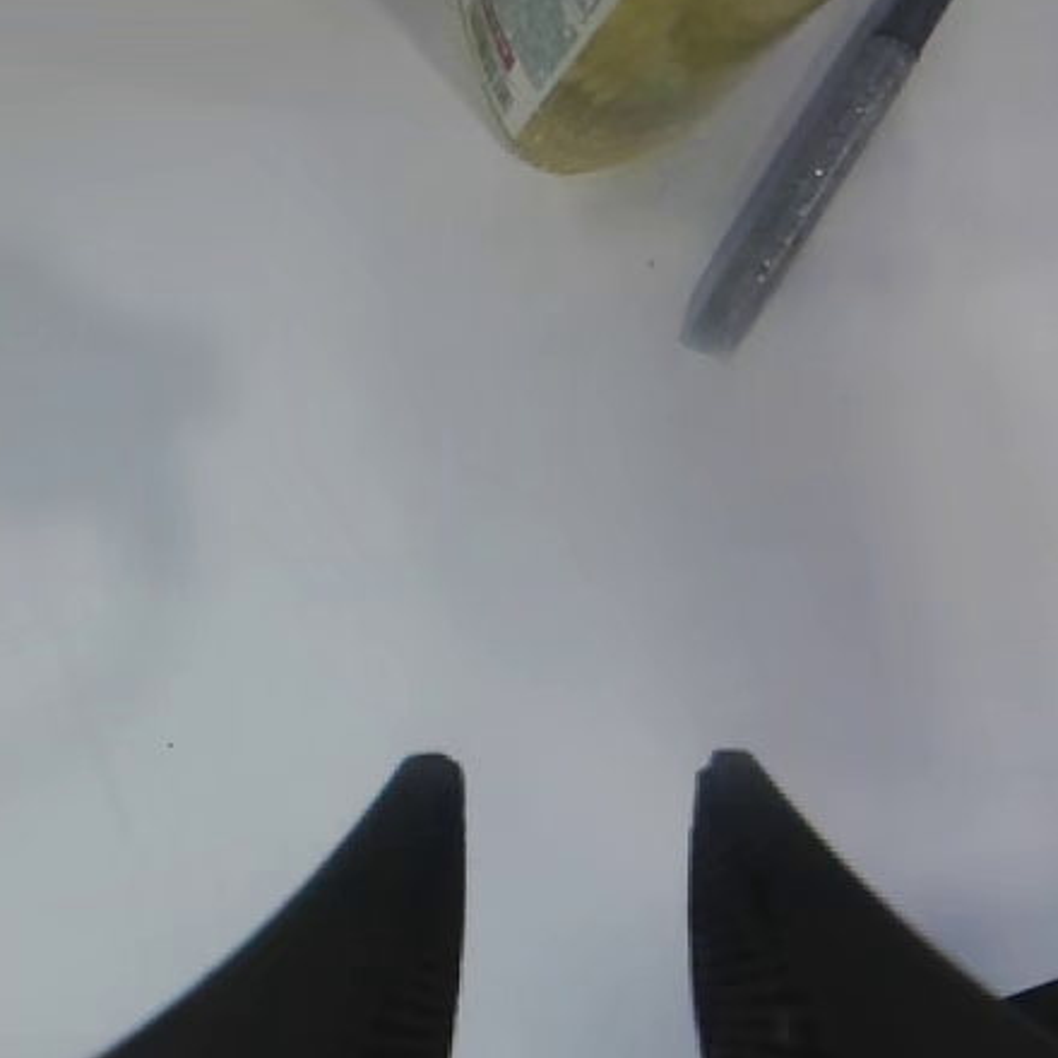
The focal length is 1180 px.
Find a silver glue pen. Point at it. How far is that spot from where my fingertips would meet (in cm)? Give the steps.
Where the fingertips would meet: at (581, 834), depth ≈ 12.0 cm
Silver glue pen: at (794, 191), depth ≈ 32.0 cm
Forward = object depth - fingertip depth = 32.0 - 12.0 = 20.0 cm
Right of the fingertips ≈ 6.1 cm
Down from the fingertips ≈ -12.1 cm
Straight-line distance = sqrt(forward^2 + right^2 + down^2) = sqrt(20.0^2 + 6.1^2 + (-12.1)^2) = 24.2 cm
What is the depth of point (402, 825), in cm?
9.9
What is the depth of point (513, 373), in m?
0.311
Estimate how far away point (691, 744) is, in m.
0.324
